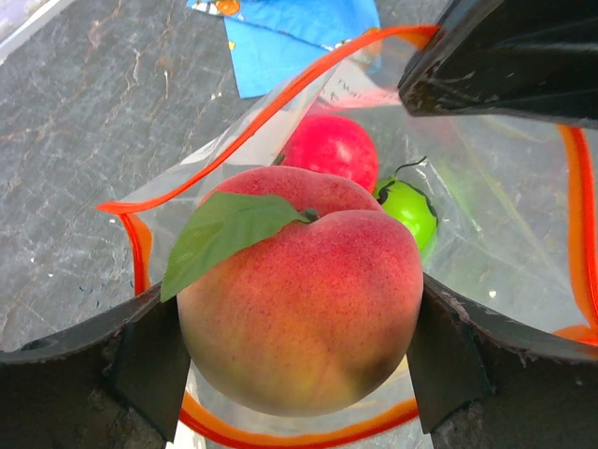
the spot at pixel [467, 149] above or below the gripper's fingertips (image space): above
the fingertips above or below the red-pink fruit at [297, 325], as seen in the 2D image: above
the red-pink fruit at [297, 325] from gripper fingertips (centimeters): 6.2
